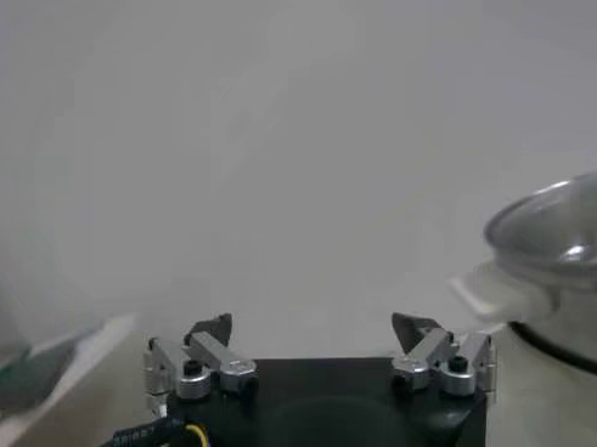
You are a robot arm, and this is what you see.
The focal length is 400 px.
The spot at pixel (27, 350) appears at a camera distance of 61.8 cm.
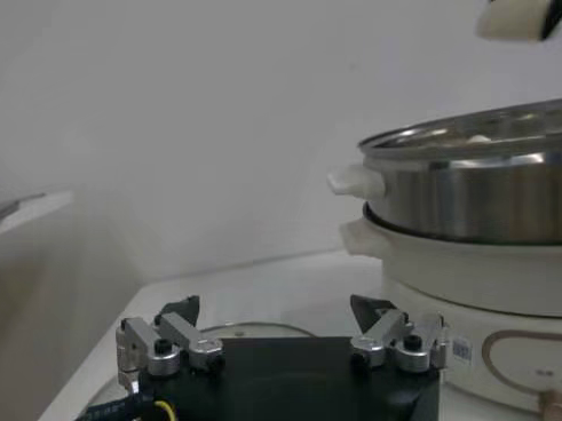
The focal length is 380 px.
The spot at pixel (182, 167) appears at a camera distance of 70.0 cm.
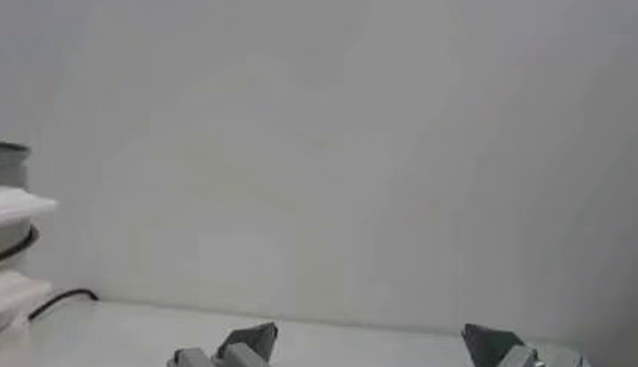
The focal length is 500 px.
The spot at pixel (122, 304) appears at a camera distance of 67.3 cm.
